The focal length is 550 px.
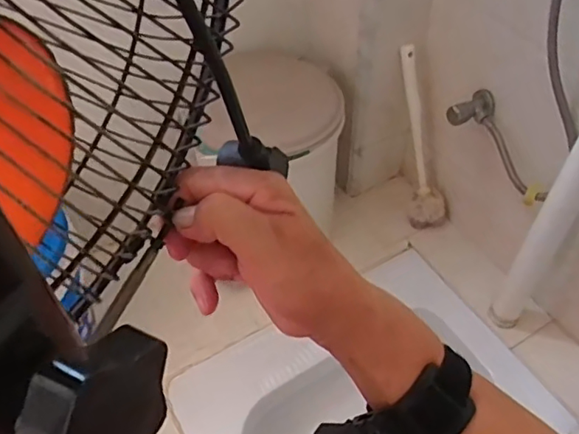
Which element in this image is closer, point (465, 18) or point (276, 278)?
point (276, 278)

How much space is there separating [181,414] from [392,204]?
0.59 metres

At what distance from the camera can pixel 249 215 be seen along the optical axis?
25.8 cm

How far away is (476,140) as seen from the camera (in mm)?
981

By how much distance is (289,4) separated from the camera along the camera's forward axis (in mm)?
1005

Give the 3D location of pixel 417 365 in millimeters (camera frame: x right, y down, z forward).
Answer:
(69, 80, 285)

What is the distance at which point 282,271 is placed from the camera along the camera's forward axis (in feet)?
0.84

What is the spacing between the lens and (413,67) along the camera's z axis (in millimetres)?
954

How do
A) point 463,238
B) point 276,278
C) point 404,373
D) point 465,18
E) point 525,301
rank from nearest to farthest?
point 276,278
point 404,373
point 465,18
point 525,301
point 463,238

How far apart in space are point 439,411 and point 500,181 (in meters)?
0.79

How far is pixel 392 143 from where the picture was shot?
1077 millimetres

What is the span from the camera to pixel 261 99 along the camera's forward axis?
0.86 metres

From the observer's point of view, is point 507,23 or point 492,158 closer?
point 507,23

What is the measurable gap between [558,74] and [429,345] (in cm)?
57.2

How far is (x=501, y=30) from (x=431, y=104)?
9.44 inches

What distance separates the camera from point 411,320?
296 mm

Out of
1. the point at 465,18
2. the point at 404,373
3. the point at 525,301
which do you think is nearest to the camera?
the point at 404,373

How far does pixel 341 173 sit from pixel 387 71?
23.6 cm

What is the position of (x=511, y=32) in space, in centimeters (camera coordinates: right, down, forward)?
(32.2, -26.6, 77.4)

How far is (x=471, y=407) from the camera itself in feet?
0.93

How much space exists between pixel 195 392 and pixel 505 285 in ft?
1.90

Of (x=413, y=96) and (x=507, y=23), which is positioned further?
(x=413, y=96)

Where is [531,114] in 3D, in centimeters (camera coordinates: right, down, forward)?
(36.6, -15.5, 80.1)
